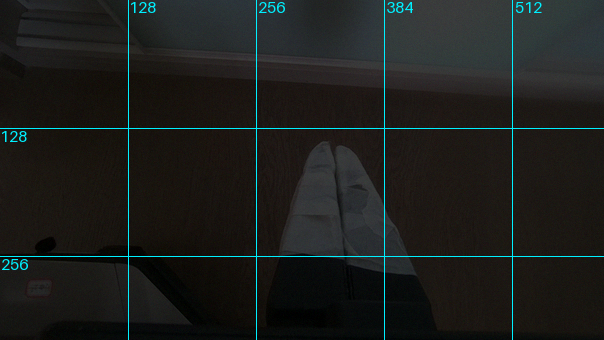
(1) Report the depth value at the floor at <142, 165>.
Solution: 710mm
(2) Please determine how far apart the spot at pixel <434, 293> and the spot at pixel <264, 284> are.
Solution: 383mm
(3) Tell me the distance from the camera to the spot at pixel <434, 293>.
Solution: 680mm
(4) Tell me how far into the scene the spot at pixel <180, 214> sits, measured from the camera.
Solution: 693mm
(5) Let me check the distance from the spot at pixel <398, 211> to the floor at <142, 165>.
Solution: 610mm
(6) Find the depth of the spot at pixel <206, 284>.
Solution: 668mm
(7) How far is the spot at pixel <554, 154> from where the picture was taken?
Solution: 756mm
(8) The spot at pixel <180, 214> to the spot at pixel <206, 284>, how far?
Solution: 168mm
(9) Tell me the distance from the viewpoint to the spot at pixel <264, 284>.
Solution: 670mm
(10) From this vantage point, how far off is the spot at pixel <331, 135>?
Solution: 738mm
